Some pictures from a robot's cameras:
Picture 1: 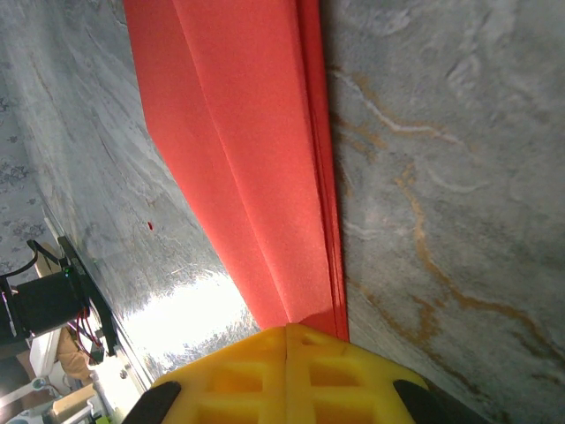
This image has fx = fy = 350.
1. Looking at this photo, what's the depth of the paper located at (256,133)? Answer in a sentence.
The estimated depth of the paper located at (256,133) from the camera is 8.0 cm.
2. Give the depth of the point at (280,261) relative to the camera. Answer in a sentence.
In this image, the depth of the point at (280,261) is roughly 8.6 cm.
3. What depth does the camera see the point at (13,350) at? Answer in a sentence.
Seen from the camera, the point at (13,350) lies at a depth of 37.4 cm.
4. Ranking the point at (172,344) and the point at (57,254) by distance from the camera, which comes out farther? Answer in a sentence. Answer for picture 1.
Between the point at (172,344) and the point at (57,254), the more distant from the lens is the point at (57,254).
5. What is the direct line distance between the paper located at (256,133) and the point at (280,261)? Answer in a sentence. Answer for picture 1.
The distance separating the paper located at (256,133) and the point at (280,261) is roughly 3.2 cm.
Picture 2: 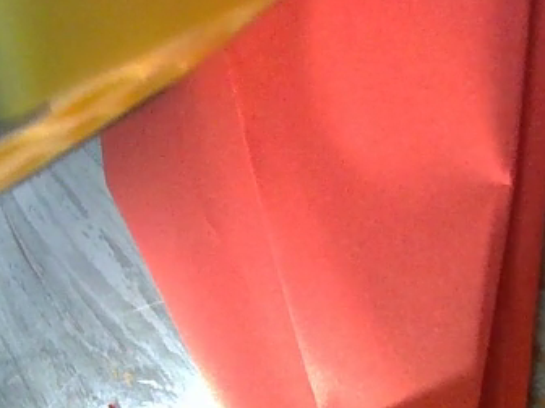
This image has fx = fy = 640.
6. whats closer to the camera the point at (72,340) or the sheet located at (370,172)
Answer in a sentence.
Looking at the point at (72,340) and the sheet located at (370,172), what sits nearer the lens is the sheet located at (370,172).
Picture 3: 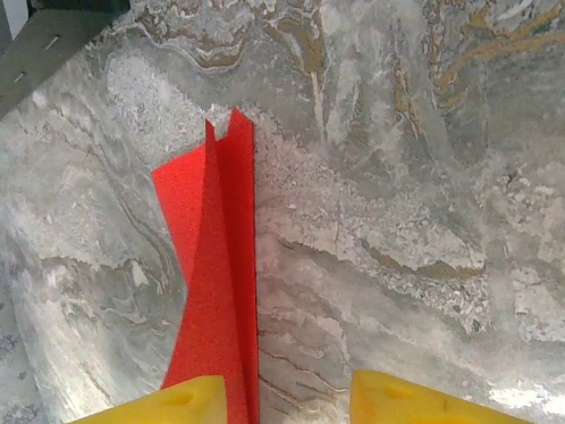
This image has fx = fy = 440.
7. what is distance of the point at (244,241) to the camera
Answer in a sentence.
From the look of it, the point at (244,241) is 19.1 cm from the camera.
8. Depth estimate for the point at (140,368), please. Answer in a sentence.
In this image, the depth of the point at (140,368) is roughly 32.6 cm.
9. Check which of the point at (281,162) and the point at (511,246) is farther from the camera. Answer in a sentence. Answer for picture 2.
When the point at (281,162) and the point at (511,246) are compared by camera distance, the farther is the point at (281,162).
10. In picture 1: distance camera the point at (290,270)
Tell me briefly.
The depth of the point at (290,270) is 8.5 cm.
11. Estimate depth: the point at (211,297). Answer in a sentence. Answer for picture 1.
The range from the camera to the point at (211,297) is 13.3 cm.
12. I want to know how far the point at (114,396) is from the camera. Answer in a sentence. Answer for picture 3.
The camera is separated from the point at (114,396) by 39.3 cm.
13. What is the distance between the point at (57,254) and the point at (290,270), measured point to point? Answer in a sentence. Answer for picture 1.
The point at (57,254) and the point at (290,270) sit about 65.7 cm from each other.
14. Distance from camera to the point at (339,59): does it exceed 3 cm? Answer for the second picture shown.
Yes
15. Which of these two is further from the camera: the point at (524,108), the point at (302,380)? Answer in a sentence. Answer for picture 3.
Between the point at (524,108) and the point at (302,380), the greater distance from the camera belongs to the point at (302,380).
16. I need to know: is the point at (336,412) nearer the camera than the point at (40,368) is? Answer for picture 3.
Yes
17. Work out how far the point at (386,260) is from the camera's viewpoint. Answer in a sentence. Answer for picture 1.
The z-distance from the camera to the point at (386,260) is 6.4 cm.
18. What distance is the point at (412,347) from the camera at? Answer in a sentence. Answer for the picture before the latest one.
Measured from the camera, the point at (412,347) is 7.4 cm away.
